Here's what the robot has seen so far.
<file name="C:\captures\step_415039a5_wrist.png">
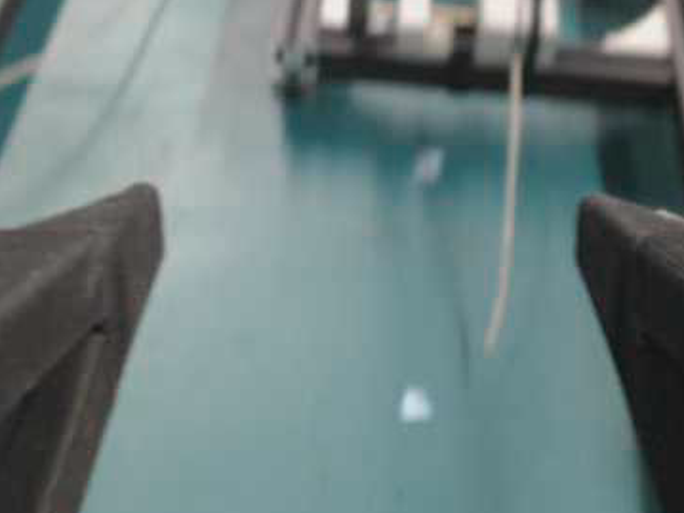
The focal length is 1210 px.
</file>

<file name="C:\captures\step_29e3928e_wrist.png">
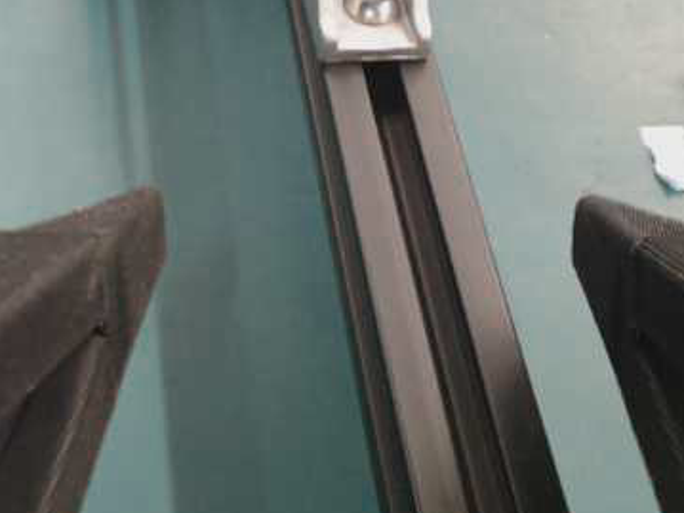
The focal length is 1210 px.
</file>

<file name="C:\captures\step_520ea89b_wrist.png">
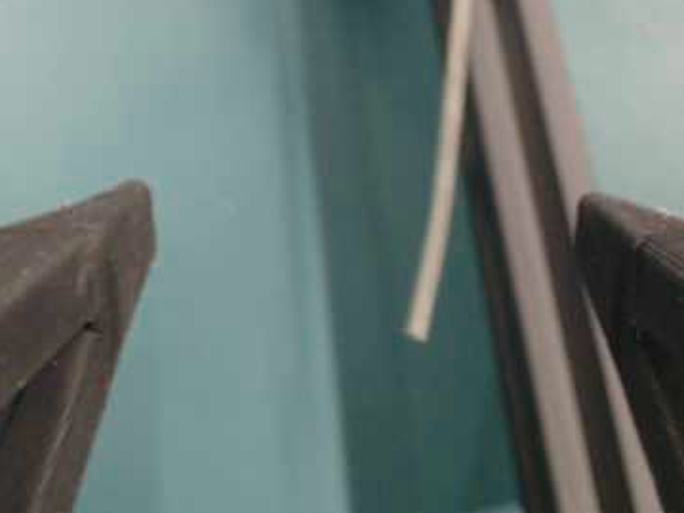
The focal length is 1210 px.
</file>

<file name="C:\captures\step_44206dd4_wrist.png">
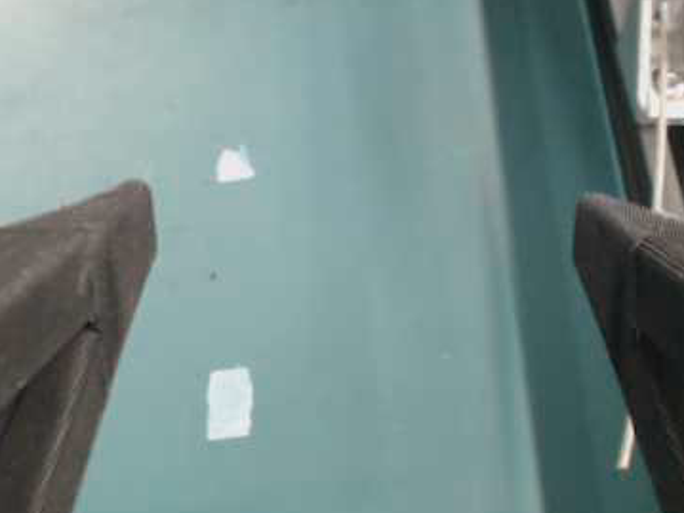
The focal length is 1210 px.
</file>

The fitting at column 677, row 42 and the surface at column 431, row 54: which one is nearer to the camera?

fitting at column 677, row 42

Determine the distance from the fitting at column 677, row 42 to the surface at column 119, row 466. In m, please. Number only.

0.172

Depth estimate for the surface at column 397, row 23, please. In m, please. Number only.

0.366

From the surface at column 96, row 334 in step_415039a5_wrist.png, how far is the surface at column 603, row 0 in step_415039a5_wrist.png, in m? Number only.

0.492

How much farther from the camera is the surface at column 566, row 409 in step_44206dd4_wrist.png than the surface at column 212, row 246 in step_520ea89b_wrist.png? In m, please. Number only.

0.045

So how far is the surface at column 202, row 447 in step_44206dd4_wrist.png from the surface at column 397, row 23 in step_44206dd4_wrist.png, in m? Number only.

0.151

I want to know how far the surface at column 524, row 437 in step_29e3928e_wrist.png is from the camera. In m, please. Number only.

0.158

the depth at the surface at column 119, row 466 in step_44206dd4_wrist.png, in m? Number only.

0.275

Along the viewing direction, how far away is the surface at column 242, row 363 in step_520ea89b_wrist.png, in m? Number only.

0.237

